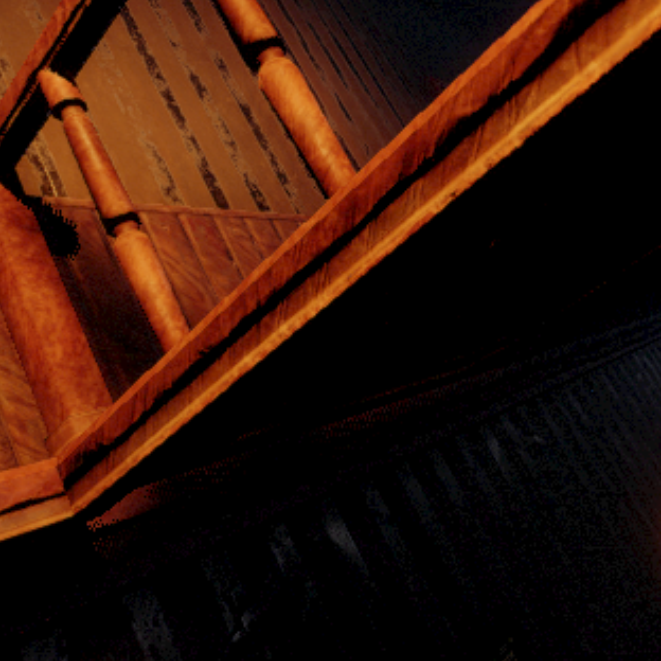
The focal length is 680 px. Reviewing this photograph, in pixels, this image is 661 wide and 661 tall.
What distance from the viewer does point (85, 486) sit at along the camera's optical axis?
1311 millimetres

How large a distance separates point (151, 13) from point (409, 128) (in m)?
2.61

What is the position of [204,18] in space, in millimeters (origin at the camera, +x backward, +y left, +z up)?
(-3307, 606, 1537)

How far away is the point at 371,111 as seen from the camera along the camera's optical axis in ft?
13.5

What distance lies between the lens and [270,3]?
3959mm

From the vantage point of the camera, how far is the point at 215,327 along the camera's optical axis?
106cm

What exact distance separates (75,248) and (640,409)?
3.88 meters

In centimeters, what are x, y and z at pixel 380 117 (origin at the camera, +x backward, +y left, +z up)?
(-416, -32, 134)

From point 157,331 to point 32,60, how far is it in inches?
28.2

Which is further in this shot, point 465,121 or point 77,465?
point 77,465

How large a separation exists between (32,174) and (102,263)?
1.16 ft

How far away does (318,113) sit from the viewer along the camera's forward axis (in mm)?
1131

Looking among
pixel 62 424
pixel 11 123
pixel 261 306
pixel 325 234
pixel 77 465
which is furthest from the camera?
pixel 11 123

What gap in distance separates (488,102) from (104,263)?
1.51 m

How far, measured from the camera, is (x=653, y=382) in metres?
5.02

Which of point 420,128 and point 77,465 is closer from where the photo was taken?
point 420,128

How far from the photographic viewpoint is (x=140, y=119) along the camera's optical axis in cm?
254

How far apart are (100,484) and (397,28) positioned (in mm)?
5145

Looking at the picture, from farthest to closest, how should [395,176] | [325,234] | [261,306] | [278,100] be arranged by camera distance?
1. [278,100]
2. [261,306]
3. [325,234]
4. [395,176]

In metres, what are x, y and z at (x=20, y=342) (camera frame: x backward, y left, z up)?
(-1.67, 0.72, -0.02)

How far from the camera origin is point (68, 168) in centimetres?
217

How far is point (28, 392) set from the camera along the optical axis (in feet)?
5.42

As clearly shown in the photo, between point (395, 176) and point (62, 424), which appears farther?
point (62, 424)
